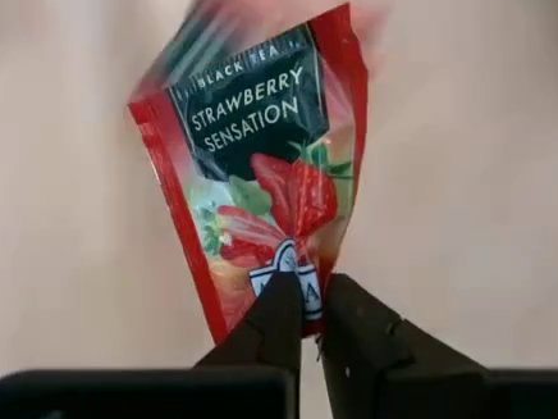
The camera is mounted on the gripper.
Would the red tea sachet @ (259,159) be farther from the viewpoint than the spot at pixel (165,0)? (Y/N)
N
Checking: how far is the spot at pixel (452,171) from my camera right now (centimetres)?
~17.8 cm
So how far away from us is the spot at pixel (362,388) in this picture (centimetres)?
~6.6 cm
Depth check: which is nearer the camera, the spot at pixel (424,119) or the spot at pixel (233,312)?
the spot at pixel (233,312)
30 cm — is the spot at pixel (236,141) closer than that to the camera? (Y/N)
Y
